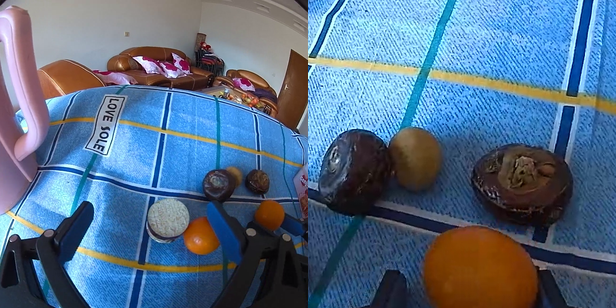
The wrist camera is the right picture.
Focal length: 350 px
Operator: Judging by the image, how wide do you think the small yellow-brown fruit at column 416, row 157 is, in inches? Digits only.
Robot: 0.9
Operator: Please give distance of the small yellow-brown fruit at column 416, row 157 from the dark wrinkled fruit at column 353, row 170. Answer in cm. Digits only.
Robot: 2.7
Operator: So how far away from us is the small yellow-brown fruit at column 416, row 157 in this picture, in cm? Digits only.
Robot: 14.6
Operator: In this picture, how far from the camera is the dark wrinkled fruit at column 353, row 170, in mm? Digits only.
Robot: 134
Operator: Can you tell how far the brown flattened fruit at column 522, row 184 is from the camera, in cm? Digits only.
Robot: 13.4
